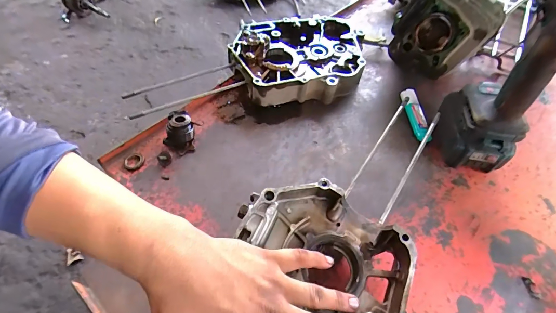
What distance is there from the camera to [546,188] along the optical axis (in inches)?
16.33

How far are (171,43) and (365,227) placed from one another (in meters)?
0.837

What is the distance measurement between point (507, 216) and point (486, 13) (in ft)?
0.919

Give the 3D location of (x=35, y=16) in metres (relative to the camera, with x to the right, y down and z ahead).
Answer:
(-0.795, -0.459, 0.992)

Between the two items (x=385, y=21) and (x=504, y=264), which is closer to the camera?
(x=504, y=264)

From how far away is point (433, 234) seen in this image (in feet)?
1.204

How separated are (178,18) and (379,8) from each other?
0.628 m

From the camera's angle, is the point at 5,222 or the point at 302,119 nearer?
the point at 5,222

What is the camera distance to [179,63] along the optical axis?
0.844 meters

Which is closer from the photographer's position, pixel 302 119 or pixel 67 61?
pixel 302 119

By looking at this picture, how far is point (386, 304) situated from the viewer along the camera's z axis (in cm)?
29.3

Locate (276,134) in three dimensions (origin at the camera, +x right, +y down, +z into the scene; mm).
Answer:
(-2, -33, 461)

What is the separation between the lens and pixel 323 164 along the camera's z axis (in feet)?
1.431

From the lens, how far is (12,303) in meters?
0.464

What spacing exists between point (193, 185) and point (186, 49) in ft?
1.991

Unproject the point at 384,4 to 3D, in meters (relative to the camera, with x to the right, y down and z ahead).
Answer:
(0.257, -0.367, 0.731)

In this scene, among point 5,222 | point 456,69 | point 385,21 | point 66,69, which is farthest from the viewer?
point 66,69

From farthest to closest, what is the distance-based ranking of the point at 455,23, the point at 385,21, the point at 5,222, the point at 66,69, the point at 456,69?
the point at 66,69
the point at 385,21
the point at 456,69
the point at 455,23
the point at 5,222

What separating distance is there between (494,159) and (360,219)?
0.701 feet

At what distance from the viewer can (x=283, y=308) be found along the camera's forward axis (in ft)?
0.770

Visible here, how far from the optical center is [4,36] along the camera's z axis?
34.87 inches

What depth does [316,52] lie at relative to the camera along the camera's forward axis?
52.0cm

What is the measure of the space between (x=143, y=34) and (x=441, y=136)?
34.38 inches
